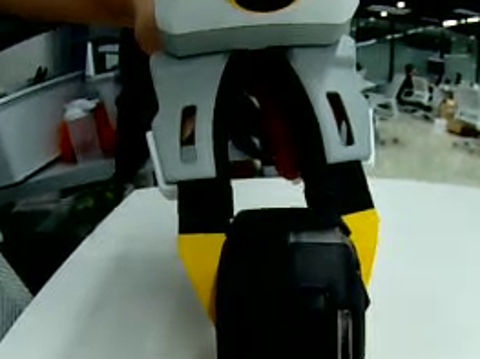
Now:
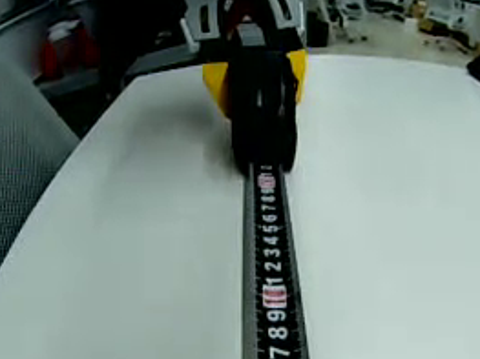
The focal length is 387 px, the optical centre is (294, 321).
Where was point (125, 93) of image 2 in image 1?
[112, 217]
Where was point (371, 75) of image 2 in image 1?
[438, 218]
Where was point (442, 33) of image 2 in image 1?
[471, 134]
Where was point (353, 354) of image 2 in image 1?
out of view
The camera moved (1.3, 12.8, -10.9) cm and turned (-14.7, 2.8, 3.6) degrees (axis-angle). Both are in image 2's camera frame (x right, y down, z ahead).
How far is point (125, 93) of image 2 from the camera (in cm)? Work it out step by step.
Match in image 1: (112, 217)
Lens distortion: too large to triangulate
Depth ~ 41.5 cm
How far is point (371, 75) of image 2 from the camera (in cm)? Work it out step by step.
Match in image 1: (438, 218)
Lens distortion: too large to triangulate
Depth ~ 41.8 cm
